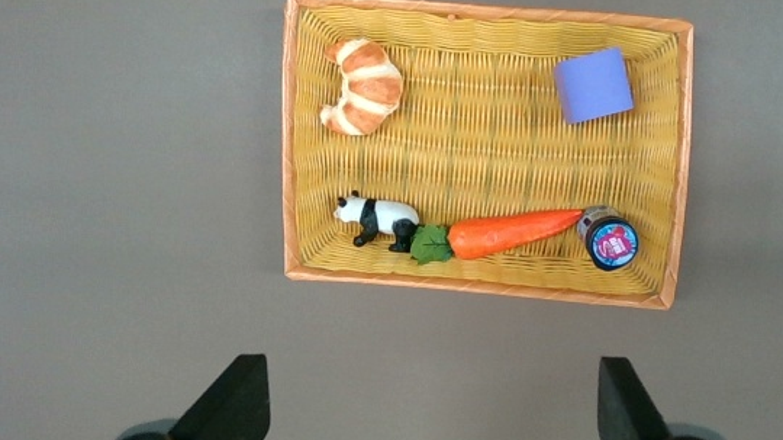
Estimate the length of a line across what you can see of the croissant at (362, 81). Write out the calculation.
True span ≈ 9.5 cm
Opposite edges: (358, 133), (366, 39)
Apparent span = √((366 - 358)² + (133 - 39)²) = 94 px
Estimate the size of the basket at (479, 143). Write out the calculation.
True span ≈ 39.6 cm
Opposite edges: (283, 137), (688, 164)
Apparent span = √((688 - 283)² + (164 - 137)²) = 406 px
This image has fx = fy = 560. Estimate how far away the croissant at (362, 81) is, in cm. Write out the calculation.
Depth = focal length × true span / apparent span = 560 × 9.5 / 94 = 56.6 cm
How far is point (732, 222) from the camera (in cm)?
60.8
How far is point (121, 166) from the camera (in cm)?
62.5
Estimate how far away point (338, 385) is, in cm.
64.1
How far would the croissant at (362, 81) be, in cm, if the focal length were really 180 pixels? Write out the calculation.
Depth = focal length × true span / apparent span = 180 × 9.5 / 94 = 18.2 cm
